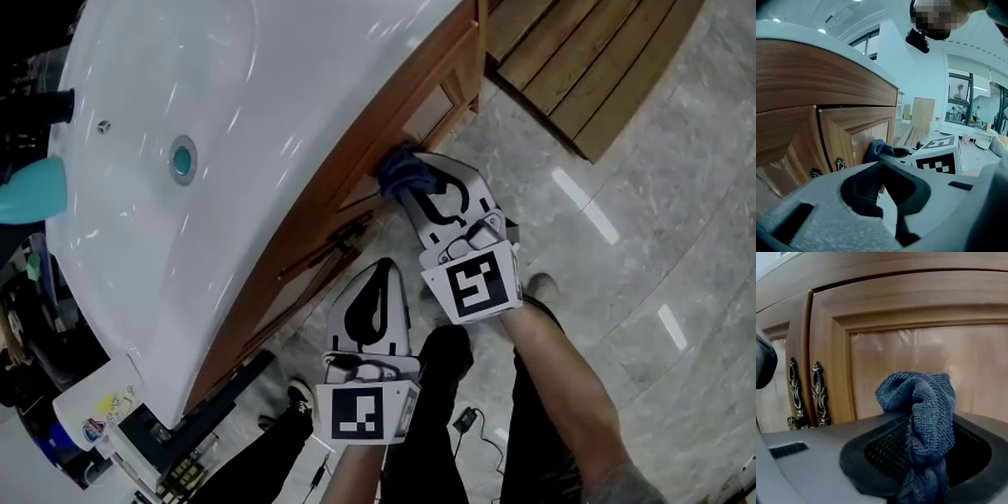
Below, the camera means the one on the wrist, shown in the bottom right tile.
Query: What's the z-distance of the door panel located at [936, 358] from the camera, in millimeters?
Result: 103
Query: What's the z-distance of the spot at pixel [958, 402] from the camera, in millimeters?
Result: 103
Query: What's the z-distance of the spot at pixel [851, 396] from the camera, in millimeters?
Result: 141
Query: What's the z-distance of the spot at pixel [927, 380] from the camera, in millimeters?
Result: 88
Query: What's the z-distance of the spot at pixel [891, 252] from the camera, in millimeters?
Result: 97
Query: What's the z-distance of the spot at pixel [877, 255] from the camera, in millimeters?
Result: 103
